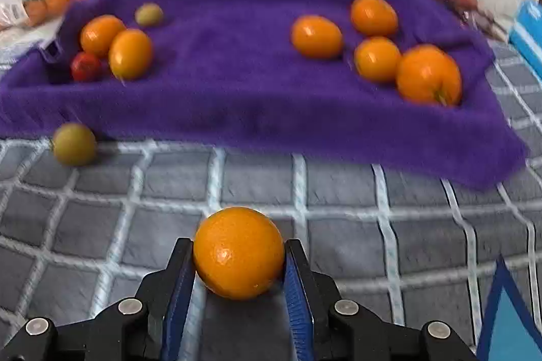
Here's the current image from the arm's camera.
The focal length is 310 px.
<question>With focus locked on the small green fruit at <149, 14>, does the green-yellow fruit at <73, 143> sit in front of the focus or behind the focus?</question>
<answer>in front of the focus</answer>
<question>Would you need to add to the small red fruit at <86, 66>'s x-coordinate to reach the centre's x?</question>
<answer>yes</answer>
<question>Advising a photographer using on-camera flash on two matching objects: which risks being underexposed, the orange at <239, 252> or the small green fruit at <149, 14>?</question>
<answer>the small green fruit</answer>
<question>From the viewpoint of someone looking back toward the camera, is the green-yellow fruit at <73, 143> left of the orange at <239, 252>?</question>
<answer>no</answer>
